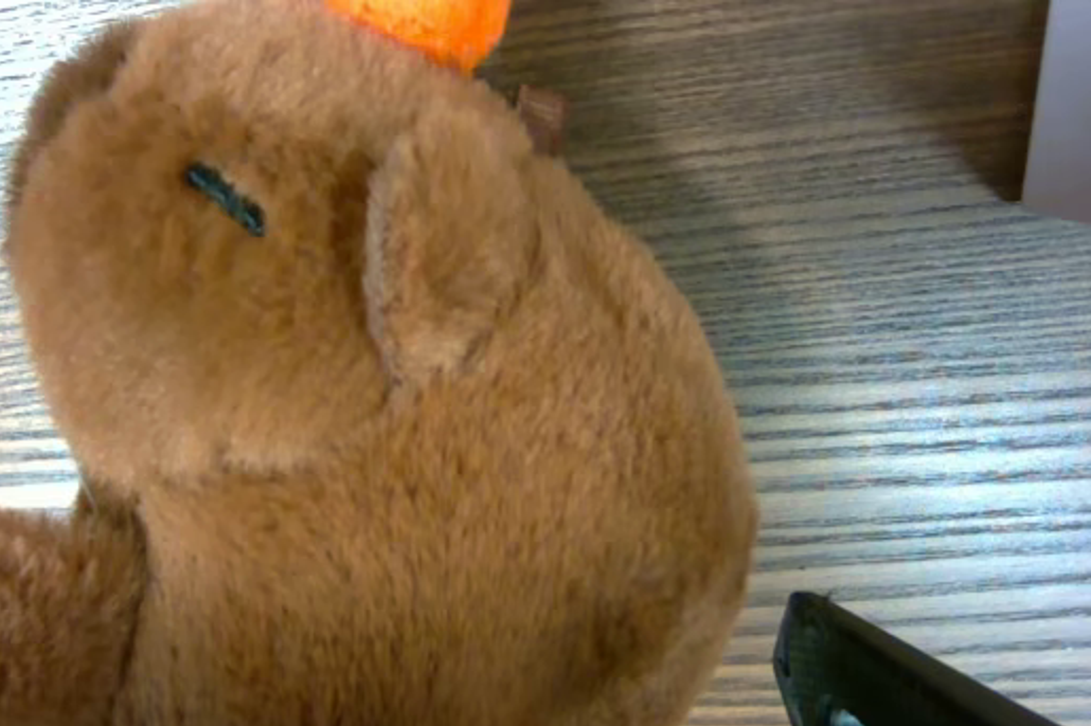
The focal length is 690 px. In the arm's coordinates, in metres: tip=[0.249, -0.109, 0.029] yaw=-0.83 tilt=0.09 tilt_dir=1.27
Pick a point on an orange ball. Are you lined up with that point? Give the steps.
Orange ball: pixel (462, 41)
Spot straight below the gripper: (458, 477)
Error right in the picture ≈ 0.002 m
Error up in the picture ≈ 0.073 m
Picture right, in the arm's axes = (cos(yaw), sin(yaw)) = (cos(-0.83), sin(-0.83)) = (0.675, -0.738)
Picture up, in the arm's axes = (-sin(yaw), cos(yaw)) = (0.738, 0.675)
Move = error right × picture right + error up × picture up = 0.002 × (0.675, -0.738) + 0.073 × (0.738, 0.675) = (0.055, 0.048) m
Goal = tip + move = (0.249, -0.109) + (0.055, 0.048) = (0.304, -0.061) m
Length of the move = √(0.055² + 0.048²) = 0.073 m
Lined up (within 0.02 m)? 0.073 ≥ 0.02, so no
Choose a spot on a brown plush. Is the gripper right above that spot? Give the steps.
Brown plush: pixel (397, 553)
Spot straight below the gripper: (458, 477)
Error right in the picture ≈ -0.003 m
Error up in the picture ≈ 0.031 m (as if seen from straight overhead; perspective puts the point's pixel below the landing spot)
Picture right, in the arm's axes = (cos(yaw), sin(yaw)) = (cos(-0.83), sin(-0.83)) = (0.675, -0.738)
Picture up, in the arm's axes = (-sin(yaw), cos(yaw)) = (0.738, 0.675)
Move = error right × picture right + error up × picture up = -0.003 × (0.675, -0.738) + 0.031 × (0.738, 0.675) = (0.021, 0.023) m
Goal = tip + move = (0.249, -0.109) + (0.021, 0.023) = (0.270, -0.086) m
Length of the move = √(0.021² + 0.023²) = 0.031 m
Lined up (within 0.02 m)? 0.031 ≥ 0.02, so no
